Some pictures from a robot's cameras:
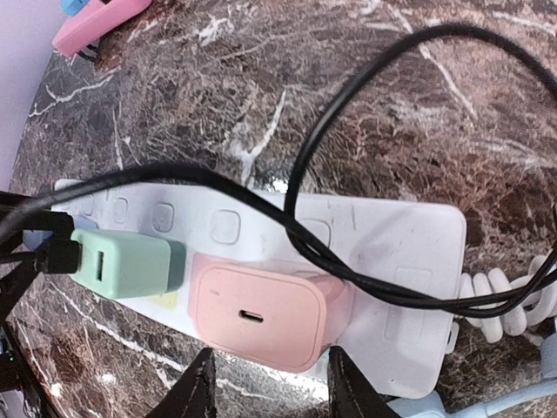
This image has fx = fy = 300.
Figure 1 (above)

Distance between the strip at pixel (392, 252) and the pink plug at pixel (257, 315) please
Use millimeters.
54 mm
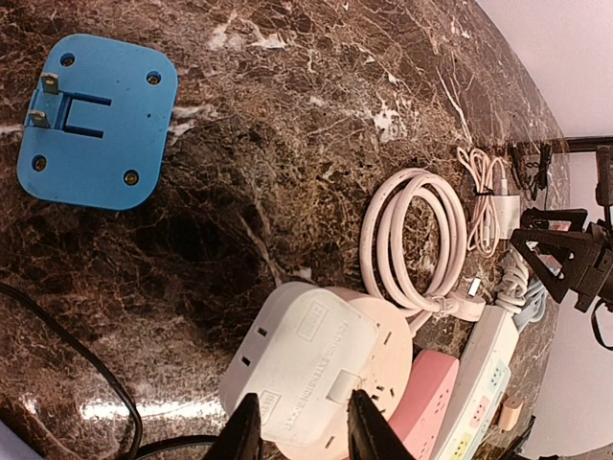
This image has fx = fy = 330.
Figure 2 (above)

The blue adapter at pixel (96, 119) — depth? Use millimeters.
98 mm
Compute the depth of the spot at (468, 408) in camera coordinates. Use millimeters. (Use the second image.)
246 mm
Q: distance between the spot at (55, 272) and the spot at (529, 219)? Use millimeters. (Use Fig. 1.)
216 mm
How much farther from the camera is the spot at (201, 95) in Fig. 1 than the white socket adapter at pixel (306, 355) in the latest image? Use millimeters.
77 mm
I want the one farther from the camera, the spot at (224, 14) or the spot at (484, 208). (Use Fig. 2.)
the spot at (484, 208)
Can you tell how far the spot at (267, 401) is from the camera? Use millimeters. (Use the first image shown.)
149 mm
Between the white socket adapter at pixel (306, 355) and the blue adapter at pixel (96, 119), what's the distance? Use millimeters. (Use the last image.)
117 mm
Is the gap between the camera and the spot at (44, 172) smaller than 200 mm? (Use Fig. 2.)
yes
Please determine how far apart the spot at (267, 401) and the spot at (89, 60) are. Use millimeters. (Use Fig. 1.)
394 mm
